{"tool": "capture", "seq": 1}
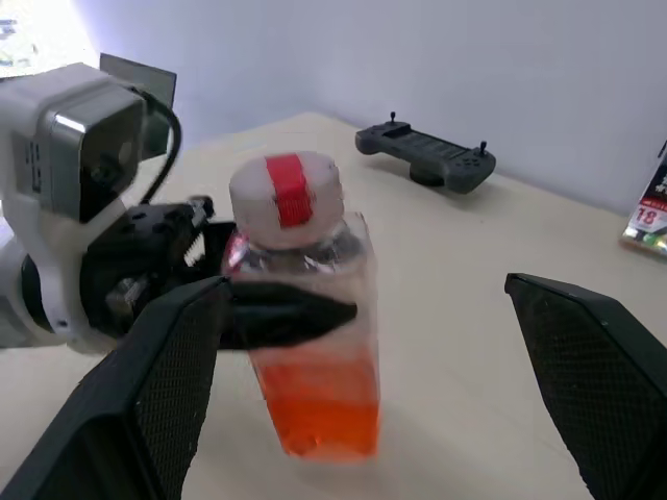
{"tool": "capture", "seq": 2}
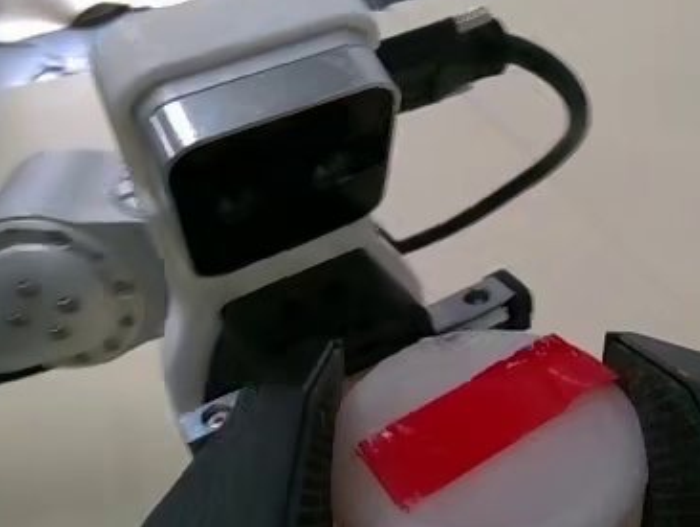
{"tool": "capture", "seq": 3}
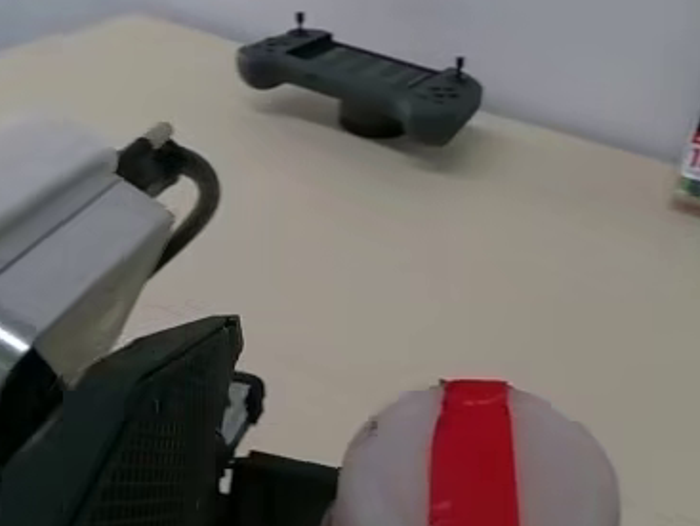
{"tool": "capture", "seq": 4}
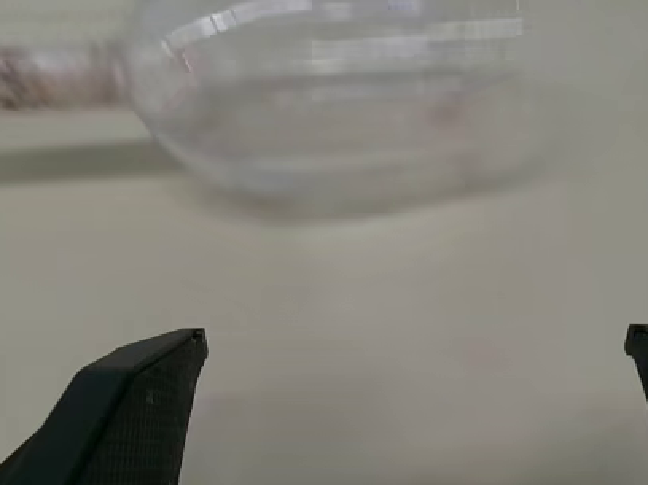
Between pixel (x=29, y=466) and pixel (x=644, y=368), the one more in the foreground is pixel (x=29, y=466).
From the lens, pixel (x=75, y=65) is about 17.2 centimetres away.
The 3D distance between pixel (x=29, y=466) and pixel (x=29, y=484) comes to 0.2 centimetres.
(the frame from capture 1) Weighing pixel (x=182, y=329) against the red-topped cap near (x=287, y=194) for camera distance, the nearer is pixel (x=182, y=329).
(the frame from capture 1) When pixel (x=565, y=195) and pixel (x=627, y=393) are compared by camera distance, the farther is pixel (x=565, y=195).
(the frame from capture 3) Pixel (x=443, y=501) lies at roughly 9.5 centimetres from the camera.
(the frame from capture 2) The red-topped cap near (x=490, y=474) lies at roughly 8.4 centimetres from the camera.
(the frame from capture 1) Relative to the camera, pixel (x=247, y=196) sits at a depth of 12.7 centimetres.
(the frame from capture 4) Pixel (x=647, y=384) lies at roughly 9.4 centimetres from the camera.
